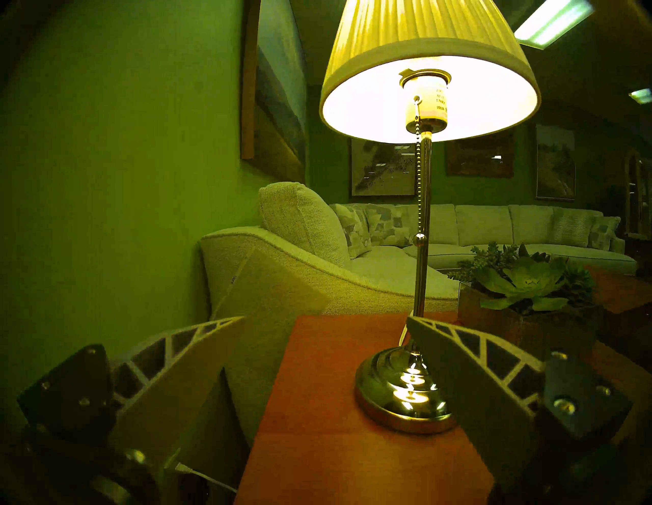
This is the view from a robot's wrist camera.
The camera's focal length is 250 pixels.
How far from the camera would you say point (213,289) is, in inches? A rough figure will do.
25
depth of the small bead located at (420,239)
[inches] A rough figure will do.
11
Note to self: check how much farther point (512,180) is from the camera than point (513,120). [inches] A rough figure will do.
100
